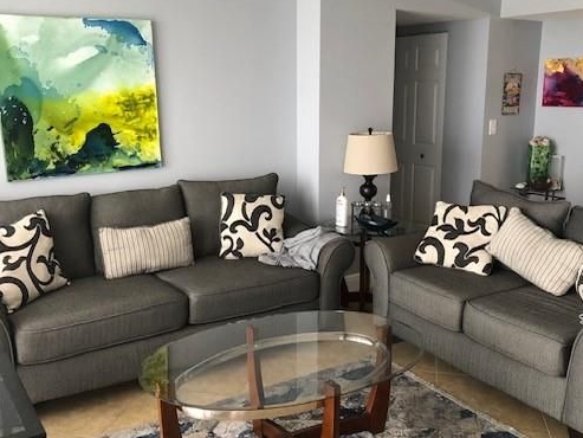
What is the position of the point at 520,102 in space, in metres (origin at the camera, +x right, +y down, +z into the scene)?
(1.94, -0.99, 5.18)

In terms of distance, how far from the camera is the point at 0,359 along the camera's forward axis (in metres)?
2.31

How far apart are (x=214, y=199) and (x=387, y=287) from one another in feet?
3.94

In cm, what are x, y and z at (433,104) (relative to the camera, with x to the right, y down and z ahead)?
(124, -100, 537)

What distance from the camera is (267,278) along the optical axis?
3437 mm

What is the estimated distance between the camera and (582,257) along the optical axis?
9.97ft

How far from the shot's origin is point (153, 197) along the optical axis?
3716 millimetres

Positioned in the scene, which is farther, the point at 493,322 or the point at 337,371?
the point at 493,322

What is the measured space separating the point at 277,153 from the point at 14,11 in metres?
1.87

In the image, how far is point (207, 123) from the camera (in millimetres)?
4111

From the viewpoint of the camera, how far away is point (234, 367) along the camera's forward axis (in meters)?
2.47

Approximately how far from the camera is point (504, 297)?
306 centimetres

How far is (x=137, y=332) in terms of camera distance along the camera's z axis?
307cm

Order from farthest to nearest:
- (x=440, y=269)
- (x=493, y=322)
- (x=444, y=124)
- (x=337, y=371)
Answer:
(x=444, y=124) → (x=440, y=269) → (x=493, y=322) → (x=337, y=371)

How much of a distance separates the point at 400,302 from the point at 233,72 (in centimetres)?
188

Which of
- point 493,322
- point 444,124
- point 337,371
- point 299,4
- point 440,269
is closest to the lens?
point 337,371

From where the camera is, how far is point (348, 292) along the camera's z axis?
13.6 feet

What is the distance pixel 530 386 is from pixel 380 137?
72.8 inches

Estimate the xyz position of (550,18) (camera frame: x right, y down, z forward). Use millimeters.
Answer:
(2076, -1607, 4895)

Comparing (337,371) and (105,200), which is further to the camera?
(105,200)

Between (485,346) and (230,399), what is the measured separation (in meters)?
1.38

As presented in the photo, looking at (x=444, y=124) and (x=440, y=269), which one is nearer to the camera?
(x=440, y=269)

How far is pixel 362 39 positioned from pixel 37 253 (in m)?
2.51
